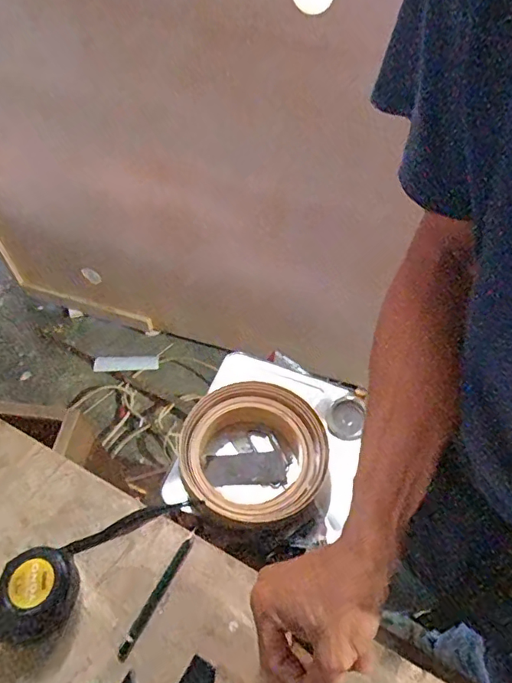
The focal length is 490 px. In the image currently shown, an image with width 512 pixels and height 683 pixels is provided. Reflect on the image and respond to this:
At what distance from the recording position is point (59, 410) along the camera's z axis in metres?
1.42

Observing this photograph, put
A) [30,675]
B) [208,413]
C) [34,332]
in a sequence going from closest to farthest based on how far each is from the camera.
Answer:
[30,675] < [208,413] < [34,332]

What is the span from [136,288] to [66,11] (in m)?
0.78

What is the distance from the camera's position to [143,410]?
139.7cm

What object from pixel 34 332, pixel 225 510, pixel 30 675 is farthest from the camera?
pixel 34 332

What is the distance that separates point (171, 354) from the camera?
1523 millimetres

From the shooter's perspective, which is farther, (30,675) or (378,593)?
(30,675)

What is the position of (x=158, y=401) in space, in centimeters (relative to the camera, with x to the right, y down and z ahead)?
(-28.2, 17.3, 141.3)

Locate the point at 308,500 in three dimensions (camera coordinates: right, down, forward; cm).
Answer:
(6.0, 18.2, 56.8)

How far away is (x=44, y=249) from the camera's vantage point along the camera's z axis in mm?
1370

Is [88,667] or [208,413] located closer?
[88,667]

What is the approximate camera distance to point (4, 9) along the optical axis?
0.77 metres

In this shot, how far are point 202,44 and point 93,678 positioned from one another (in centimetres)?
77.0

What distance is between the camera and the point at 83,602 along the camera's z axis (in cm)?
41.3

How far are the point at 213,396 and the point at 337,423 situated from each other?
17.3 cm

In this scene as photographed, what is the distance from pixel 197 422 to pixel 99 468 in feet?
2.62

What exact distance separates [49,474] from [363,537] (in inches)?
11.81

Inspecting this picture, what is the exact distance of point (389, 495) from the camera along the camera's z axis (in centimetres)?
35.5

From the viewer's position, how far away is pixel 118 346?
1.52m

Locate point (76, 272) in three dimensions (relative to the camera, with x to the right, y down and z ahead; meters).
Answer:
(-0.523, -0.202, 1.423)

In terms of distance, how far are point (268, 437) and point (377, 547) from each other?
31.7 cm

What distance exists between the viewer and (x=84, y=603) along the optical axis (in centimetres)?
41.2

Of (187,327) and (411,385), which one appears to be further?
(187,327)
